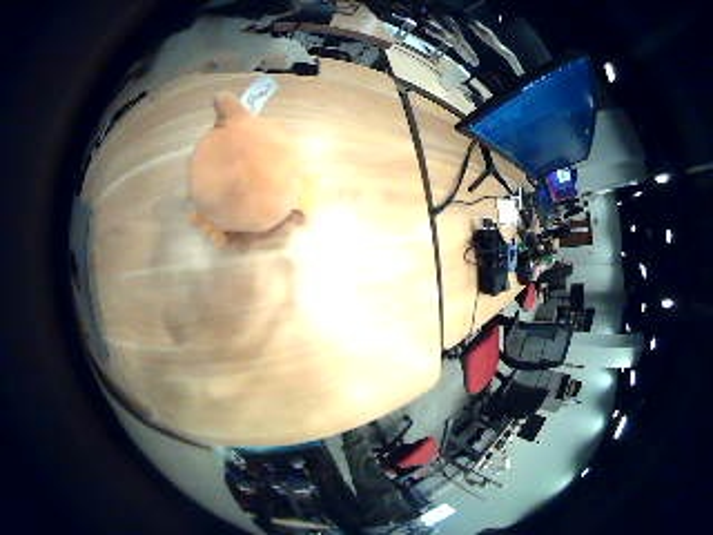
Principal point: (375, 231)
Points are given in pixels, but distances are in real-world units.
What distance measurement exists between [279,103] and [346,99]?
12.0cm

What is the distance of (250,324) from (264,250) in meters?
0.092

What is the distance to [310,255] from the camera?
20.2 centimetres

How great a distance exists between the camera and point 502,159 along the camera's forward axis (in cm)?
63.2

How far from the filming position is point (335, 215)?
220mm

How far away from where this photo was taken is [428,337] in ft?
0.899

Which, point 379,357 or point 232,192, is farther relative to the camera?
point 379,357

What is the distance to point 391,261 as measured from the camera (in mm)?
252

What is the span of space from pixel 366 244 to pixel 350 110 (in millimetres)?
238

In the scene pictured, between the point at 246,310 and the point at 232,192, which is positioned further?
the point at 246,310

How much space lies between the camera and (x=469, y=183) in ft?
1.492

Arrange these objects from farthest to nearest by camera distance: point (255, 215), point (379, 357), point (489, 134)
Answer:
1. point (489, 134)
2. point (379, 357)
3. point (255, 215)

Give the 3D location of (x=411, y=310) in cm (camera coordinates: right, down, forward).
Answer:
(6.6, 11.0, 26.1)

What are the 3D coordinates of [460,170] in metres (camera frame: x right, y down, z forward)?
(0.266, -0.220, 0.438)

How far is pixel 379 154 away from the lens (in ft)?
0.854

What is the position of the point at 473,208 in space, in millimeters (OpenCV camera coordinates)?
(309, -108, 450)

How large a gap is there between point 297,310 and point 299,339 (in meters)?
0.039

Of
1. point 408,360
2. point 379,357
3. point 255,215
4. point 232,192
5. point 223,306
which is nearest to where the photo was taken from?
point 232,192

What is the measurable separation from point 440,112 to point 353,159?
44.7 centimetres

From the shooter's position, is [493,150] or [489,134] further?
[493,150]

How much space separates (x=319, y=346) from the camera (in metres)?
0.194

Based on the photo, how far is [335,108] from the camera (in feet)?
0.757

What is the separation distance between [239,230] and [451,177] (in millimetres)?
476
